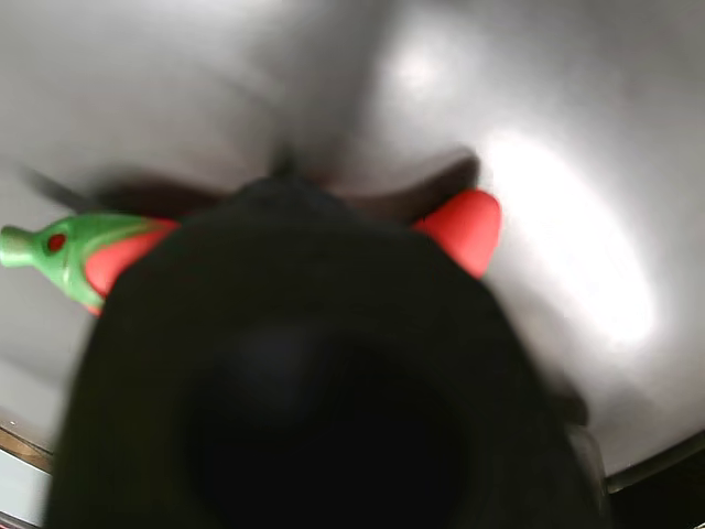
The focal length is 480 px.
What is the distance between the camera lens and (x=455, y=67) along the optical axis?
9.4 centimetres

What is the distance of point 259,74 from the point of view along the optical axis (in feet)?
0.312

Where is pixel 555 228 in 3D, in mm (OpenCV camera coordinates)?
(63, -12, 128)

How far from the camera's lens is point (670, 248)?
136 mm

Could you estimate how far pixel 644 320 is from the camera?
0.167 m

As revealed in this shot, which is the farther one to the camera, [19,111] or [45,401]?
[45,401]

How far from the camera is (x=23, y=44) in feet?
0.267

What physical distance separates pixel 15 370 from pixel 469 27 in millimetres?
243

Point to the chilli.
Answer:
(463,226)

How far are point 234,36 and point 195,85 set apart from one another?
0.59 inches

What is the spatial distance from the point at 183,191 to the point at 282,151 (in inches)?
1.14

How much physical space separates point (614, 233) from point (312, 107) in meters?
0.101

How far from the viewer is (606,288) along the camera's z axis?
0.150 meters

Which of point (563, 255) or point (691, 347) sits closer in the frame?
point (563, 255)

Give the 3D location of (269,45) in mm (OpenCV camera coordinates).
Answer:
(-15, -47, 90)

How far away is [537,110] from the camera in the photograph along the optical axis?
101 mm

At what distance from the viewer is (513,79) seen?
0.095 metres
